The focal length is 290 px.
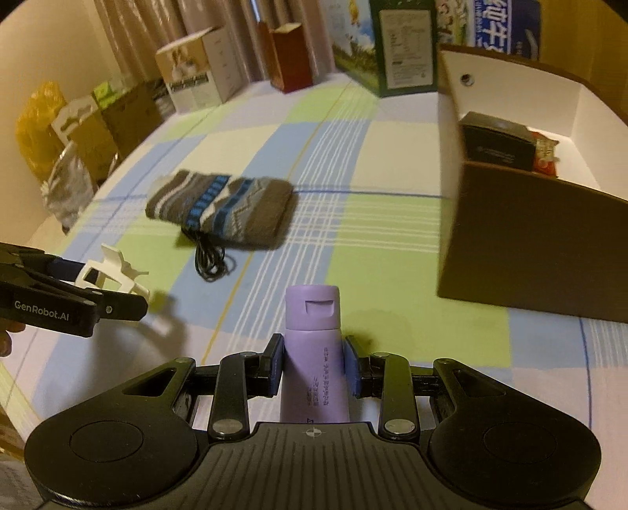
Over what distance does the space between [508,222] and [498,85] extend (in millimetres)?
337

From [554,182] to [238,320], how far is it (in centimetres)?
22.7

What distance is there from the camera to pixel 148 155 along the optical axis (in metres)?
0.479

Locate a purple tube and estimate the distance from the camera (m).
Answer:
[314, 353], 0.123 m

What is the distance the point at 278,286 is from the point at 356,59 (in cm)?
47.8

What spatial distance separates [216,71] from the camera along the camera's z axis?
50.7 centimetres

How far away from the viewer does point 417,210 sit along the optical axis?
0.861 feet

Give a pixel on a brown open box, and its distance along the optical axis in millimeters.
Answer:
(529, 219), 121 millimeters

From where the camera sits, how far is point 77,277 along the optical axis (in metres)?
0.204

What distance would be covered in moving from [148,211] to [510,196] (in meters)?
0.298

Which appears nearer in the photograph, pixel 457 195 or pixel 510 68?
pixel 457 195

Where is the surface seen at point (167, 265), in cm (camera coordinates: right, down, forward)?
(-15.2, -0.7, 28.0)

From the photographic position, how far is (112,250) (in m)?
0.198

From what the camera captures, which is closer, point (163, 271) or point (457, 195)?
point (457, 195)

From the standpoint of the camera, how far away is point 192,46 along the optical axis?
0.439m

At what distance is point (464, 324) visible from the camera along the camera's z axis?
187mm

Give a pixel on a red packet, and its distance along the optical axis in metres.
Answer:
(545, 153), 0.250 metres

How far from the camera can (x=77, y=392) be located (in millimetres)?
198

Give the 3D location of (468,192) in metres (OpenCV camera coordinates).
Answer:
(0.076, -0.039, 0.125)

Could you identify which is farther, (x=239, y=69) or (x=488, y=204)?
(x=239, y=69)
